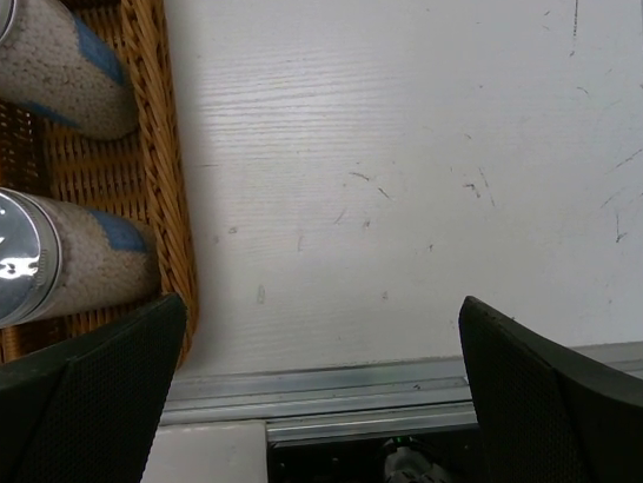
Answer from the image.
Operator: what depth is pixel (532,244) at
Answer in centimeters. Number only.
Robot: 34.6
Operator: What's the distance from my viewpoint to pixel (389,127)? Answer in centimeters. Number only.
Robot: 34.7
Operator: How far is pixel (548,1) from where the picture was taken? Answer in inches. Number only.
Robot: 13.8
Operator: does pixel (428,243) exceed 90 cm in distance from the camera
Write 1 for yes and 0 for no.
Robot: 0
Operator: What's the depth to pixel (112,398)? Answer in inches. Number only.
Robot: 4.1
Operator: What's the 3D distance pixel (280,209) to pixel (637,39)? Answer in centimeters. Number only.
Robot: 30.6
